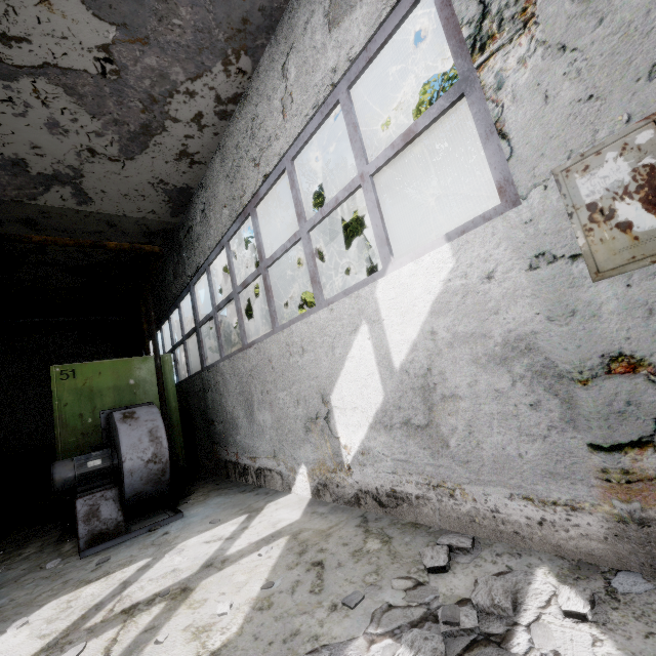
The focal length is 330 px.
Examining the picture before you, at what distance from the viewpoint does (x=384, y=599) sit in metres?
2.39

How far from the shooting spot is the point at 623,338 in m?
2.09

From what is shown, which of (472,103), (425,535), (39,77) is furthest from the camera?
(39,77)

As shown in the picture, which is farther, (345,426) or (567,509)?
(345,426)

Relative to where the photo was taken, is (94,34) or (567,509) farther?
(94,34)

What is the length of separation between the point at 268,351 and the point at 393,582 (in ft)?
12.7

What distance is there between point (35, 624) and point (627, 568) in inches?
196

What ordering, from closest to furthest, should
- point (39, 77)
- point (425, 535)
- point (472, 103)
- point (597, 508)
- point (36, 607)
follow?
1. point (597, 508)
2. point (472, 103)
3. point (425, 535)
4. point (36, 607)
5. point (39, 77)

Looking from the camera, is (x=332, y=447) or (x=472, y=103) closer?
(x=472, y=103)

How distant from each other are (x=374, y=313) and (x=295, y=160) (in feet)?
9.31

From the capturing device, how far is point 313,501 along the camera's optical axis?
479cm

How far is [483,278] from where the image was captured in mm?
2758

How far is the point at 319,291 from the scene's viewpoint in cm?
457

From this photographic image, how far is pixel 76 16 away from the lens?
4273mm

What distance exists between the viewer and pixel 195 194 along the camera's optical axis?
8109 millimetres

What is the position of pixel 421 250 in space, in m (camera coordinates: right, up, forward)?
(0.93, 0.77, 3.25)

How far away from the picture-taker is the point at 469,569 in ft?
8.25

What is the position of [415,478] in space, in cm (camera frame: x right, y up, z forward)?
(92, -157, 343)

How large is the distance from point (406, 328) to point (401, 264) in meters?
0.67

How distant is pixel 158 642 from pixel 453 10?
5.64 metres

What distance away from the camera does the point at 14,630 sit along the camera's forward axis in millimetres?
3072

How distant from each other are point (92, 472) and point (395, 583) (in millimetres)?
5000

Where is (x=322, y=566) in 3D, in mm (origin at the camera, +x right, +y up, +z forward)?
(-52, -2190, 3014)
